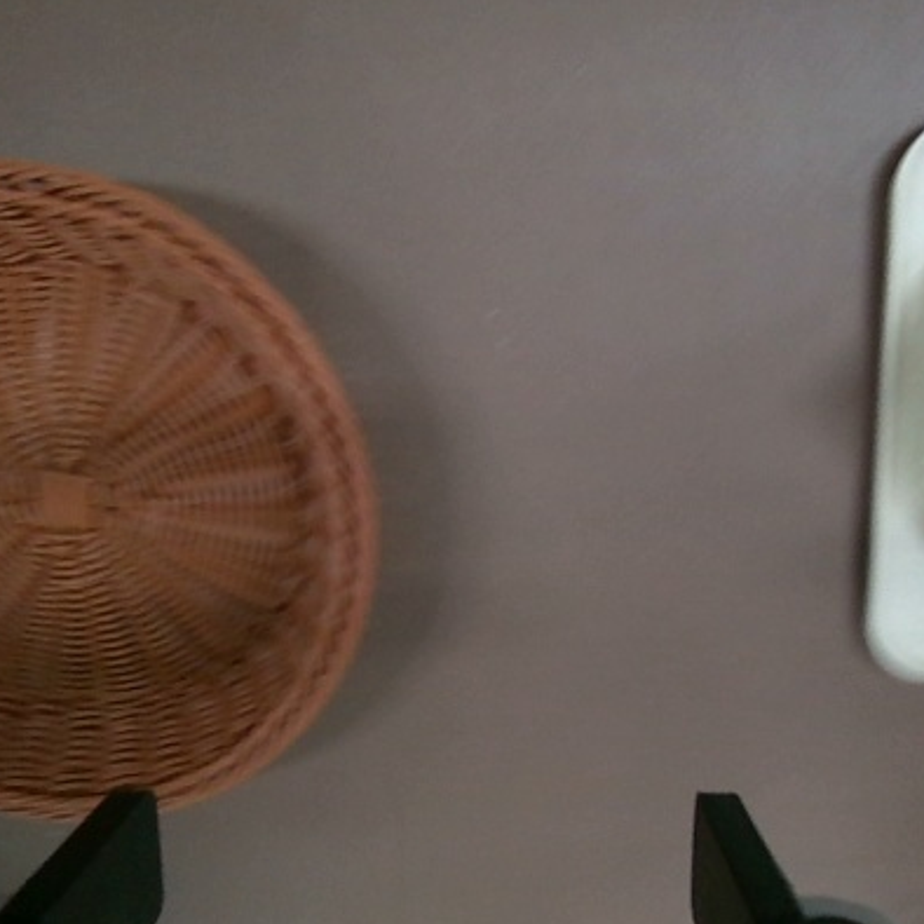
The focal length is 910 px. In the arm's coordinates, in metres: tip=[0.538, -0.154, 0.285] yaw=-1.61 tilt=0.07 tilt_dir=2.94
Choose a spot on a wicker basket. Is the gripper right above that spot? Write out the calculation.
Wicker basket: at (59, 500)
Where the gripper would land: (479, 484)
Error right in the picture ≈ -0.198 m
Error up in the picture ≈ -0.003 m
Picture right, in the arm's axes = (cos(yaw), sin(yaw)) = (cos(-1.61), sin(-1.61)) = (-0.039, -0.999)
Picture up, in the arm's axes = (-sin(yaw), cos(yaw)) = (0.999, -0.039)
Move = error right · picture right + error up · picture up = -0.198 · (-0.039, -0.999) + (-0.003) · (0.999, -0.039) = (0.005, 0.198) m
New position = tip + move = (0.538, -0.154) + (0.005, 0.198) = (0.543, 0.044) m
Length of the move = √(0.005² + 0.198²) = 0.198 m
Lined up (within 0.02 m)? 0.198 ≥ 0.02, so no
